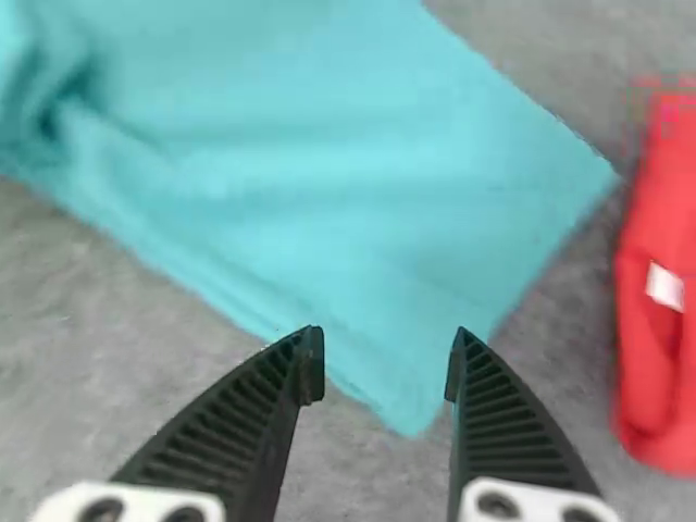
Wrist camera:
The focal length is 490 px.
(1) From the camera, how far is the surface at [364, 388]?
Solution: 0.210 metres
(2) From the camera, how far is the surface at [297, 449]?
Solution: 0.208 metres
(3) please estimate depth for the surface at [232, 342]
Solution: 0.203 metres
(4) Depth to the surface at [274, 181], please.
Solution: 0.197 metres
